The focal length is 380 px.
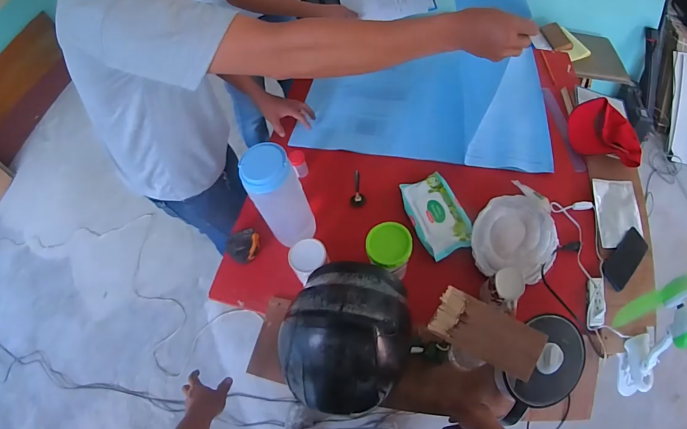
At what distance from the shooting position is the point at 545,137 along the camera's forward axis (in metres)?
0.910

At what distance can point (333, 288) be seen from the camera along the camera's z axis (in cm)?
58.8

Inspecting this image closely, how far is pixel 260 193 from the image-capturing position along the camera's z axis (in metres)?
0.703

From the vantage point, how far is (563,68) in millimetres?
1051

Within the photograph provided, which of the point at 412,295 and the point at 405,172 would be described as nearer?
the point at 412,295

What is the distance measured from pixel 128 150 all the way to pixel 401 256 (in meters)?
0.600

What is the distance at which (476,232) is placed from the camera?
804 millimetres

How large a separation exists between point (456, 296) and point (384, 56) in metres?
0.368

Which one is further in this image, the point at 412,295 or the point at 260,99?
the point at 260,99

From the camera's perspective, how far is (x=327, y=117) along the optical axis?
1072mm

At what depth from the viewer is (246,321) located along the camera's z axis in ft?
4.951

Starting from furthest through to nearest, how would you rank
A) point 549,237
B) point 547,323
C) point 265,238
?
point 265,238 → point 549,237 → point 547,323

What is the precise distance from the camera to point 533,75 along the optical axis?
1008mm

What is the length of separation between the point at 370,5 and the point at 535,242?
77.6cm

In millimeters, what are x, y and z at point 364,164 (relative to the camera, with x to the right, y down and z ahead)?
(54, -127, 956)

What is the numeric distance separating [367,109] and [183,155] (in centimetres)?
55.7

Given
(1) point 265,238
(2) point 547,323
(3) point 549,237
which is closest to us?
(2) point 547,323

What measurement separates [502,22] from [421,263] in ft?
1.709

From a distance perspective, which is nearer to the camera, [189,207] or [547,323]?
[547,323]

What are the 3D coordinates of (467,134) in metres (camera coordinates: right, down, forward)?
(0.324, -0.193, 0.914)

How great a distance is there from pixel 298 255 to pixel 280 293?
0.144 meters

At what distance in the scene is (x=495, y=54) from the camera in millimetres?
478

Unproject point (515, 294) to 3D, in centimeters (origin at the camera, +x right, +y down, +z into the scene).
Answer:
(33.6, 15.8, 65.9)
